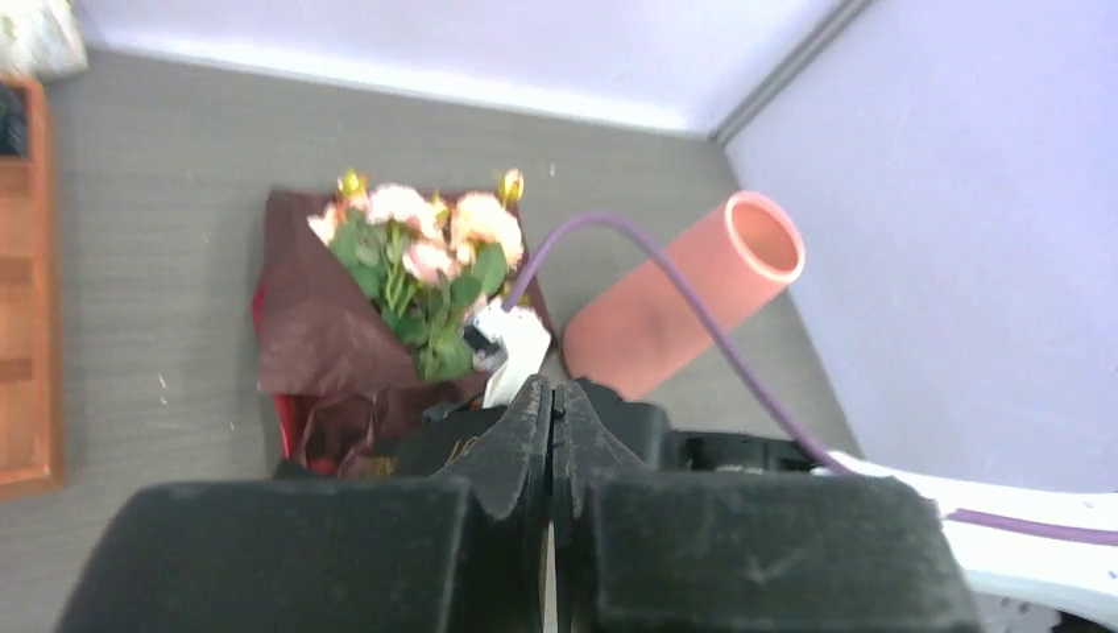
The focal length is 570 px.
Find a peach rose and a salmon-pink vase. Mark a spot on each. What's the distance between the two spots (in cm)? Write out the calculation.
Peach rose: pixel (483, 224), depth ≈ 59.2 cm
Salmon-pink vase: pixel (634, 336), depth ≈ 56.1 cm
Difference in the image plane ≈ 19.2 cm
Depth difference = 59.2 - 56.1 = 3.1 cm
Distance = √(difference in the image plane² + depth difference²) = √(19.2² + 3.1²) = 19.4 cm
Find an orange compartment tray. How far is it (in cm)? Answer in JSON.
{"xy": [29, 236], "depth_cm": 45.7}
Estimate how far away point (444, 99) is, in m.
0.767
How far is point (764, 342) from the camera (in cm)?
85.6
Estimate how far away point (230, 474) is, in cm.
46.4
